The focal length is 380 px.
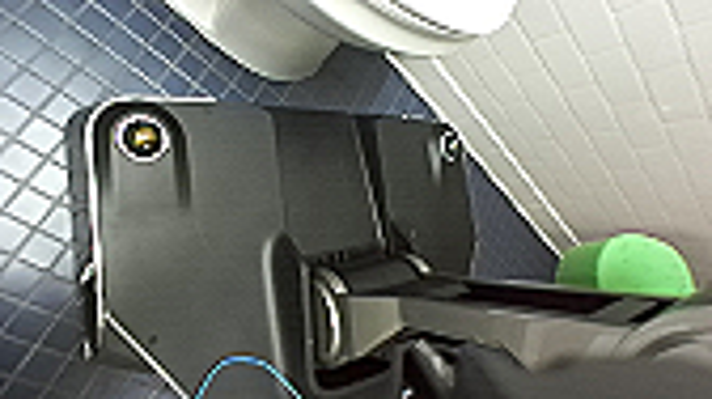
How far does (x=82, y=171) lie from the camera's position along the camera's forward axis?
0.442 m

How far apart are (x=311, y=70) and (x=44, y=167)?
1.751 feet

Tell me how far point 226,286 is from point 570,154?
1021mm

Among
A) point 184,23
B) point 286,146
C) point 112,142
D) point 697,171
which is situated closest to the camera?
point 112,142

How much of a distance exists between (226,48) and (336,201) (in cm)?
42.1

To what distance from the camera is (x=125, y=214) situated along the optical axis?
42.5 cm

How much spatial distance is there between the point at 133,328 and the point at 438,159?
56.3cm

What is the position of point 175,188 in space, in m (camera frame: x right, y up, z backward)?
(-0.212, 0.025, -0.459)

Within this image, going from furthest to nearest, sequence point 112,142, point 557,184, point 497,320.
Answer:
1. point 557,184
2. point 112,142
3. point 497,320

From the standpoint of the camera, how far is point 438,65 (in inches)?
40.45

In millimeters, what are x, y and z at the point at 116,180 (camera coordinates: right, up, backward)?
(-263, 33, -425)

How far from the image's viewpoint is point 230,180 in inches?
19.68

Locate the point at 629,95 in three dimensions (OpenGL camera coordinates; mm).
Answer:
(611, 251, -827)

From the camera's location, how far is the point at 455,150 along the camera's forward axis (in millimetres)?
744

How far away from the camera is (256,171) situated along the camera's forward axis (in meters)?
0.522

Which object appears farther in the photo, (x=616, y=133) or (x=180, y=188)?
(x=616, y=133)

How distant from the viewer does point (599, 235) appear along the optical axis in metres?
1.290

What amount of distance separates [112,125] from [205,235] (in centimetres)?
16.2

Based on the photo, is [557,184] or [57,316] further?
[557,184]

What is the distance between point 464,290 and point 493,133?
839 mm

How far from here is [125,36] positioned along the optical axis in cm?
67.7

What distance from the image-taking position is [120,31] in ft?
2.206
